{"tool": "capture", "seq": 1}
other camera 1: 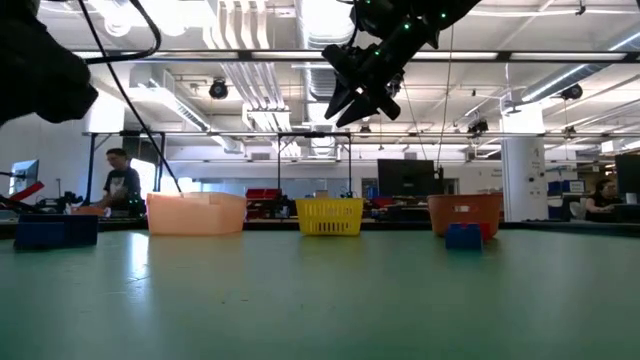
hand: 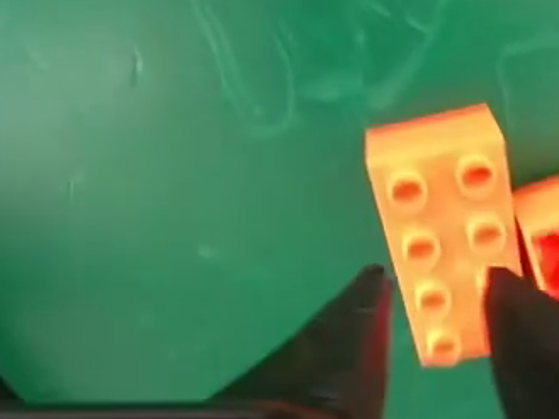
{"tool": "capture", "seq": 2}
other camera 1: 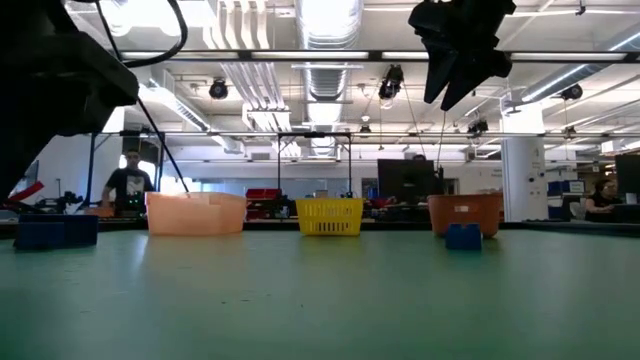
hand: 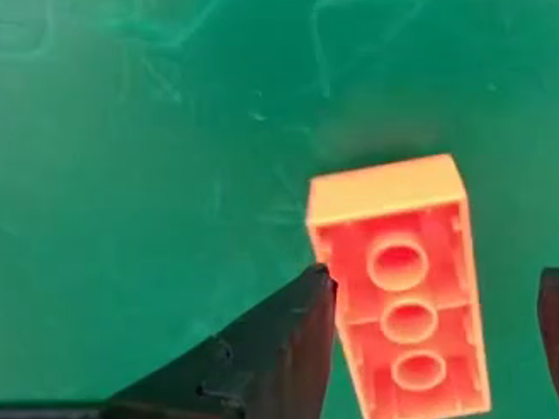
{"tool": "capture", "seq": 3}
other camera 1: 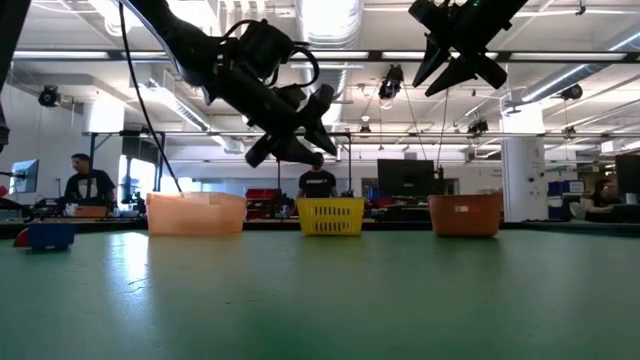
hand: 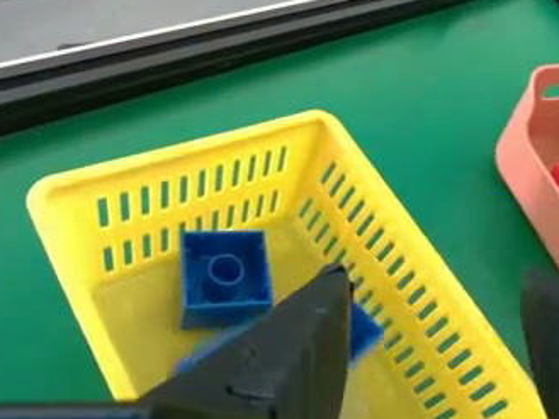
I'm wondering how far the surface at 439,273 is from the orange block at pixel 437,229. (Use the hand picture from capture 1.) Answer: about 1.1 cm
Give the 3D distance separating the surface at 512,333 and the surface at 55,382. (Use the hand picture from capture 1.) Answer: about 17.8 cm
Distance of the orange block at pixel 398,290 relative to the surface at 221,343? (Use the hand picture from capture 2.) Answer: about 5.2 cm
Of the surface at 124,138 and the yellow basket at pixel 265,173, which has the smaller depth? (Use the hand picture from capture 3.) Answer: the yellow basket at pixel 265,173
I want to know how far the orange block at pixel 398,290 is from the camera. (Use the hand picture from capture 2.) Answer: about 11.5 cm
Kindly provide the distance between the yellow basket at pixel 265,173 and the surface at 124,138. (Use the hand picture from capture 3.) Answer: about 8.0 cm
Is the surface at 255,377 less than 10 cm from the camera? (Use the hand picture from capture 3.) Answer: yes
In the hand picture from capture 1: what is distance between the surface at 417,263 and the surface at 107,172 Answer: about 9.2 cm
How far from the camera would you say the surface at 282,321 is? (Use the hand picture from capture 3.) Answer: about 8.1 cm
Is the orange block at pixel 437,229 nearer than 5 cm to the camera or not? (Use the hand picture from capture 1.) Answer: no
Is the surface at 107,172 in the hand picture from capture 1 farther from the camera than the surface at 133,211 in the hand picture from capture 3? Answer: no
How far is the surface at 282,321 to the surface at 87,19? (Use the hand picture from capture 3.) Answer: about 168.9 cm
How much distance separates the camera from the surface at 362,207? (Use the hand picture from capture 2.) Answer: about 11.0 cm
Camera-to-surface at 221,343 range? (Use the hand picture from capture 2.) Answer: about 7.5 cm
